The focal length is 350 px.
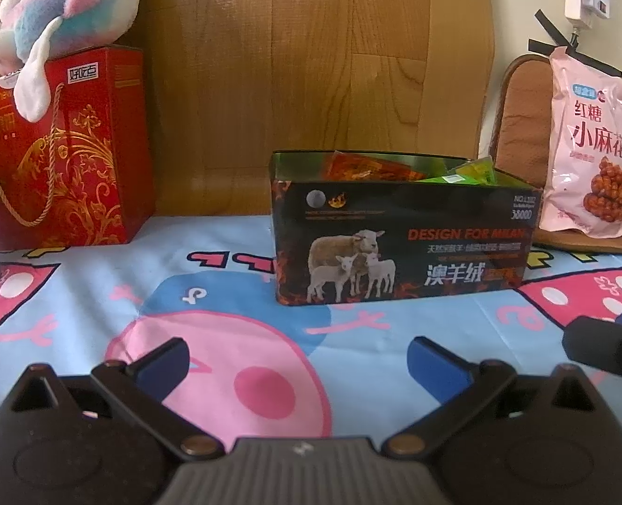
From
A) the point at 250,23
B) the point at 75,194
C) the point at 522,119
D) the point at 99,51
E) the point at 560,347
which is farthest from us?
the point at 522,119

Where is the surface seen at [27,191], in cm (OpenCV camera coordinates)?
(-29.3, -6.5, 26.8)

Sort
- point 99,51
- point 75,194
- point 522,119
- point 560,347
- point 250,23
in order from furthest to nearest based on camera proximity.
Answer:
point 522,119, point 250,23, point 75,194, point 99,51, point 560,347

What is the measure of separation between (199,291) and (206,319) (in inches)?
1.38

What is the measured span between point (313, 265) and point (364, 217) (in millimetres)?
45

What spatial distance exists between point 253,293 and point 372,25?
1.042 ft

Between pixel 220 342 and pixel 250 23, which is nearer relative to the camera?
pixel 220 342

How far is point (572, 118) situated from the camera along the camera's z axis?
1.019ft

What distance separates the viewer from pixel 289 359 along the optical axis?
18.6cm

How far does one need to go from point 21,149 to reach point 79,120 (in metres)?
0.08

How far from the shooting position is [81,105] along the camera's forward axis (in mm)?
248

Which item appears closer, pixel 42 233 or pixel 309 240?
pixel 309 240

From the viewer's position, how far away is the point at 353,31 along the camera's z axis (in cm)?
33.3

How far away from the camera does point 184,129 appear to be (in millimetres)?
378

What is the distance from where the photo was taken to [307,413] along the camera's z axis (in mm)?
154

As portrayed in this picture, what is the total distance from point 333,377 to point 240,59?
34.4 cm

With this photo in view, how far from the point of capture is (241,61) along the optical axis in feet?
1.14

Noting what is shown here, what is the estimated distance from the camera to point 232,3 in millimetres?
312

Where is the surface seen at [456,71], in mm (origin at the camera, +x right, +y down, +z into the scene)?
(177, -220, 355)

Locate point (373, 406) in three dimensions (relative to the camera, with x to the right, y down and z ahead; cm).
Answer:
(3.1, 7.5, 15.7)

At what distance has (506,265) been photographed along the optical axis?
0.24 meters

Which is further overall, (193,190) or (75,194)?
(193,190)

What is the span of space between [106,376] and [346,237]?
164mm
